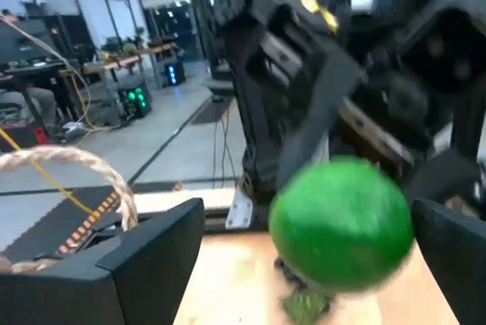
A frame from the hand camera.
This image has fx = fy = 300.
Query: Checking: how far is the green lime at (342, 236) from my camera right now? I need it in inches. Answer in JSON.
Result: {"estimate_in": 3.5}
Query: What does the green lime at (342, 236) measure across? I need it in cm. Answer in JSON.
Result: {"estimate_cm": 4.6}
